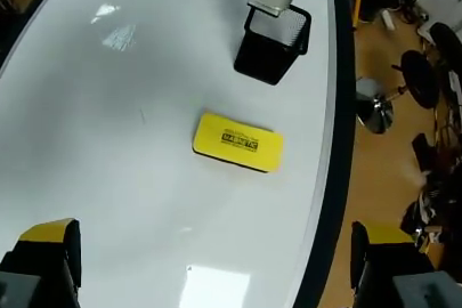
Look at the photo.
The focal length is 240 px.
what length is the yellow eraser
A. 10.8 cm
B. 6.3 cm
C. 3.6 cm
D. 18.7 cm
Answer:
A.
Would you mind estimating how wide the yellow eraser is?
A. 2.7 cm
B. 1.5 cm
C. 0.8 cm
D. 5.0 cm
Answer:
D.
distance from camera to the yellow eraser?
A. 29.2 cm
B. 16.6 cm
C. 51.3 cm
Answer:
A.
